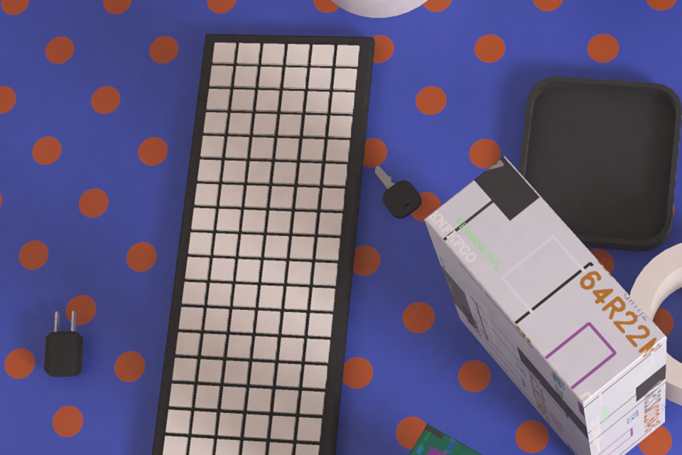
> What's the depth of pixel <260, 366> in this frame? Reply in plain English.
Around 4.3 feet.
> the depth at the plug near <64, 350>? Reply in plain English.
4.3 feet.
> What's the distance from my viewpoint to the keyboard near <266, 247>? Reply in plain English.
I'd say 4.4 feet.
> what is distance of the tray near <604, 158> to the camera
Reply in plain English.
Looks like 4.3 feet.
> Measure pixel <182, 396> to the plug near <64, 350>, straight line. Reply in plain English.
Looks like 0.3 feet.
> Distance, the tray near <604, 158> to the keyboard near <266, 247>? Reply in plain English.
They're about 0.8 feet apart.
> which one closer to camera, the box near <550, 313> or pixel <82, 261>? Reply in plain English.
The nearer one is the box near <550, 313>.
